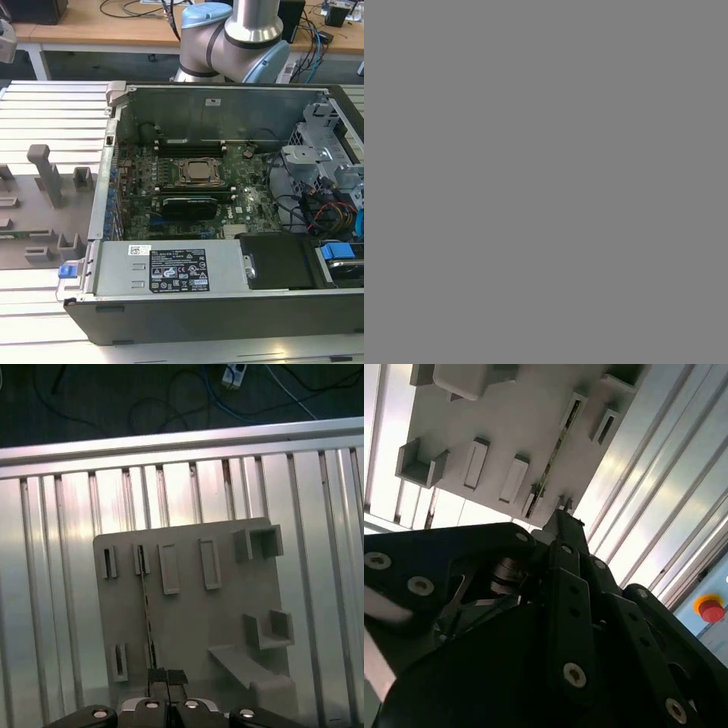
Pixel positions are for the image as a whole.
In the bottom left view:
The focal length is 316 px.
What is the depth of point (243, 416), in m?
1.244
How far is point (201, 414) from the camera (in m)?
1.232
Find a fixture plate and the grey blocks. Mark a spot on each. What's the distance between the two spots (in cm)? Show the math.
Fixture plate: at (208, 627), depth ≈ 35.7 cm
Grey blocks: at (168, 569), depth ≈ 34.9 cm
Offset across the image ≈ 8.0 cm
Depth offset = 35.7 - 34.9 = 0.8 cm
Straight-line distance = √(offset across the image² + depth offset²) = √(8.0² + 0.8²) = 8.0 cm
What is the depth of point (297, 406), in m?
1.260
